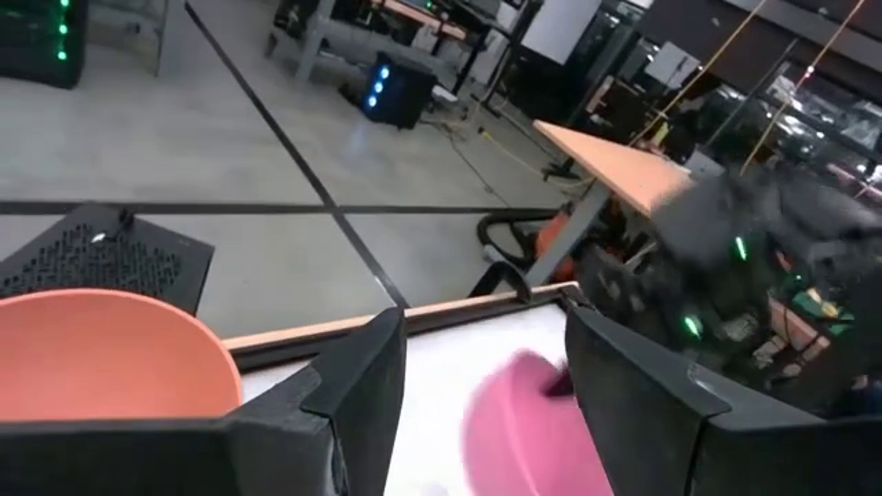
9cm forward along the gripper axis — would that still leave it short of the orange bowl near x=95, y=365? (yes/no)
Answer:
Yes.
Please give the horizontal and the vertical move that line up the jaws with the orange bowl near x=95, y=365. Report lengths in centimeters.
Answer:
left 21.2, then down 9.2
